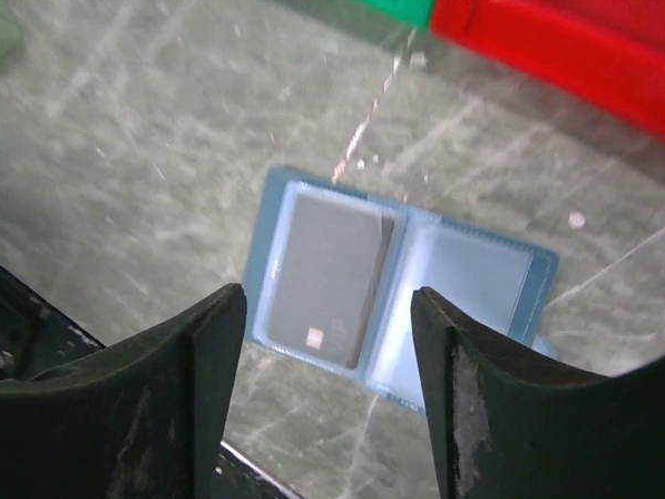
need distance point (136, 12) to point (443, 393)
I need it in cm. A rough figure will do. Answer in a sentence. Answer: The direct distance between point (136, 12) and point (443, 393) works out to 28 cm.
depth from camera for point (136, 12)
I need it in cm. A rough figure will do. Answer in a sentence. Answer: The depth of point (136, 12) is 27 cm.
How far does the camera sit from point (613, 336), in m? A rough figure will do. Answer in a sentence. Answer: The estimated depth of point (613, 336) from the camera is 0.21 m.
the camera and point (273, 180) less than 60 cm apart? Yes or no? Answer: Yes
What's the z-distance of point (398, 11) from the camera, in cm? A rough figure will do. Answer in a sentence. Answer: Along the camera's viewing axis, point (398, 11) is 19 cm out.
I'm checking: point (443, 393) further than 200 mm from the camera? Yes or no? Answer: No
